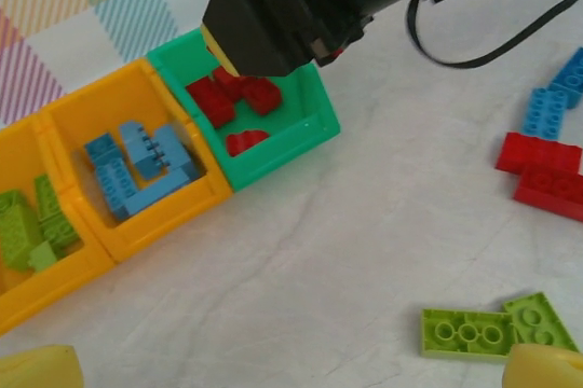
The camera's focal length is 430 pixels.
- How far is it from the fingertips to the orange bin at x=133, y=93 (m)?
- 0.425 m
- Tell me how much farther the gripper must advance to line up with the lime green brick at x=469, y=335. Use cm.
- 16.6 cm
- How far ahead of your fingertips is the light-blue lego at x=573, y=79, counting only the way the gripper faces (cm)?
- 35.3 cm
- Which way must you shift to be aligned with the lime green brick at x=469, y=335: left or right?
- right
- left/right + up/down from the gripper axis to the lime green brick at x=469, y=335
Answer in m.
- right: 0.131 m and down: 0.146 m
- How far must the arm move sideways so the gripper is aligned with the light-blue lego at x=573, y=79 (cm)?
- right: 27.8 cm
